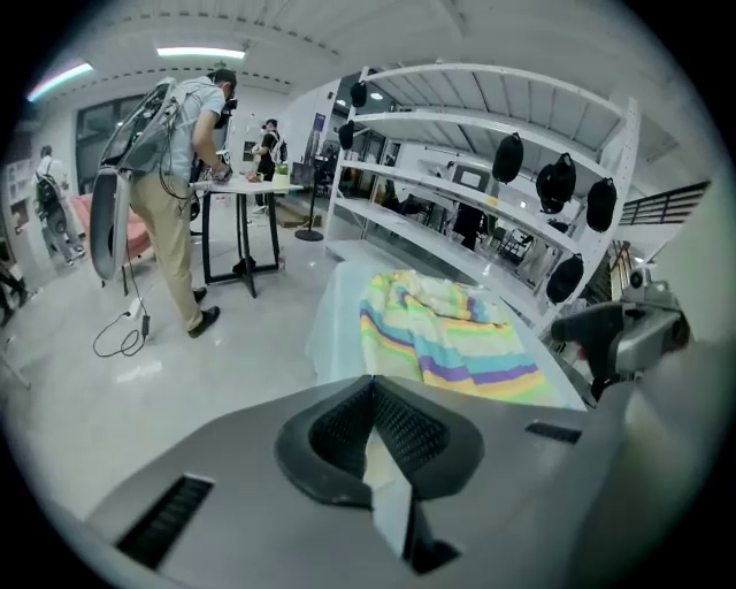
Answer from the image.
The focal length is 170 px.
Which is at less depth: pixel column 478, row 183 or pixel column 228, row 289?
pixel column 478, row 183
Nearer to camera: pixel column 492, row 361, or pixel column 363, row 151?
pixel column 492, row 361
Guess how far pixel column 401, row 207 is from the lens. Measure in inches.
86.9 inches
Where along the depth axis is pixel column 296, row 180, counting from the camera (inches)?
138.5 inches
Pixel column 397, row 310 — depth (inches)?
12.6 inches
